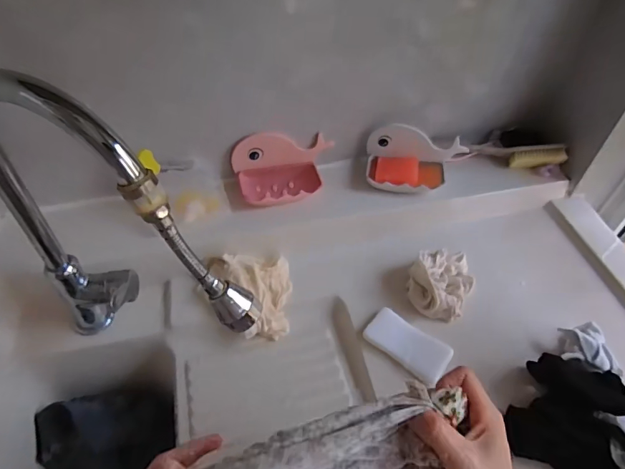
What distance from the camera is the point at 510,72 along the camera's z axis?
737 mm

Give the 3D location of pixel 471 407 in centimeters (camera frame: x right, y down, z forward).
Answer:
(13.1, 14.2, 36.3)

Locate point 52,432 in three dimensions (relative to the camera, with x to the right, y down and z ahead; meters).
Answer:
(-0.354, 0.269, 0.619)

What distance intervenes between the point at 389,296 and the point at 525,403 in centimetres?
21.5

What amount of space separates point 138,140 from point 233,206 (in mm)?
158

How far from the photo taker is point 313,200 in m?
0.667

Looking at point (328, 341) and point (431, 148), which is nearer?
point (328, 341)

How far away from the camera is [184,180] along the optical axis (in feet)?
2.154

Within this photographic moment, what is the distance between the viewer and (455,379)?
0.373 metres

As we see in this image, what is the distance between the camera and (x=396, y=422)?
346mm

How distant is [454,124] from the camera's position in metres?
0.791

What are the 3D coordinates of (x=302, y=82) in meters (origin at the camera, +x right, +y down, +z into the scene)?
(-0.014, -0.222, 0.648)

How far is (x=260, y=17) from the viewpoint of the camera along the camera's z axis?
584mm

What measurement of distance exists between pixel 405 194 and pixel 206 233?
30.8 centimetres

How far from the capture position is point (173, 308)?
0.613 metres

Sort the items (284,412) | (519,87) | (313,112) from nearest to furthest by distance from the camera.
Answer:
(284,412)
(313,112)
(519,87)

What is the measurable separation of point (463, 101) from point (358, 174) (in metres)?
0.252

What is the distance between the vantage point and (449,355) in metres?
0.567

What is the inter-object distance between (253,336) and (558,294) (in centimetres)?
44.2

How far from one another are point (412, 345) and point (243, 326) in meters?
0.248

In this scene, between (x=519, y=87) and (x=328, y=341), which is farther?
(x=519, y=87)

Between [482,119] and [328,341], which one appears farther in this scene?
[482,119]

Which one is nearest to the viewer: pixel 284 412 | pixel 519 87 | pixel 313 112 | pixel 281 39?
pixel 284 412
